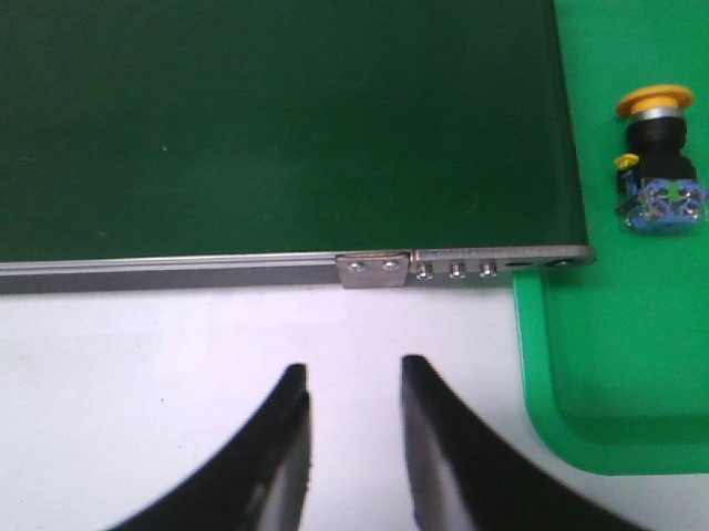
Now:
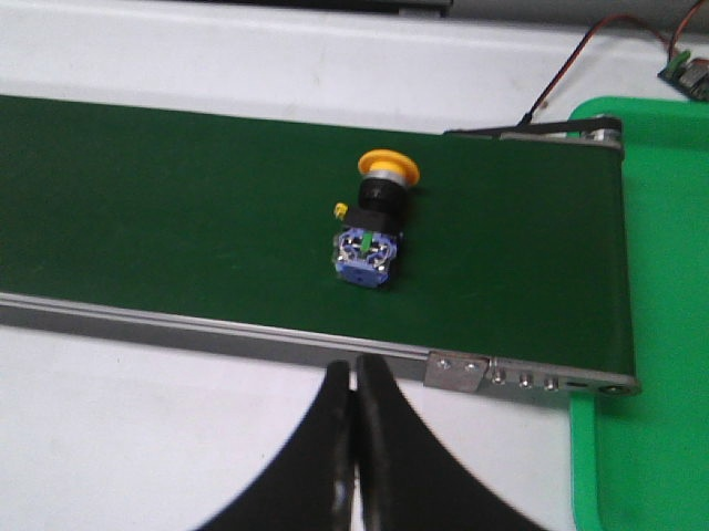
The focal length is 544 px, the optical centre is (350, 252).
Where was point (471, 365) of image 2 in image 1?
[389, 263]
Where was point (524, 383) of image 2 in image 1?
[455, 273]
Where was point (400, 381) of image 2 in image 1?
[317, 288]
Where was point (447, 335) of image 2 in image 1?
[354, 231]
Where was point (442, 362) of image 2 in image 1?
[354, 265]
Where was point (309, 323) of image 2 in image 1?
[175, 243]
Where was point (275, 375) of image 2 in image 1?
[163, 304]
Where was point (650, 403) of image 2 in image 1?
[605, 263]
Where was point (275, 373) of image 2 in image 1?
[163, 302]
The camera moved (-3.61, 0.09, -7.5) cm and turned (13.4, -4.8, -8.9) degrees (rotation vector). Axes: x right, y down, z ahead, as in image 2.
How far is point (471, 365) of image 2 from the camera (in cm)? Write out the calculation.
Same point in image 1: (389, 263)
Lens distortion: small
With the camera's turn undone = (389, 263) rotated by (-13.4, 4.8, 8.9) degrees = (425, 404)
Shift in x = 425 − 471 = -46 px
Pixels from centre = 425 − 350 = 75 px
Depth = (focal length × move right − pixels from centre × move ahead) ÷ shift = (544 × (-3.61) − 75 × (-7.5)) ÷ (-46) = (-1963.84 − (-562.5)) ÷ (-46) = -1401.34 ÷ (-46) = 30.5 cm
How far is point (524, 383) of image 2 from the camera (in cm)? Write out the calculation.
Same point in image 1: (455, 273)
Lens distortion: small
With the camera's turn undone = (455, 273) rotated by (-13.4, 4.8, 8.9) degrees = (493, 426)
Shift in y = 426 − 383 = 43 px
Pixels from centre = 426 − 252 = 174 px
Depth = (focal length × move down − pixels from centre × move ahead) ÷ shift = (544 × 0.09 − 174 × (-7.5)) ÷ 43 = (48.96 − (-1305)) ÷ 43 = 1353.96 ÷ 43 = 31.5 cm
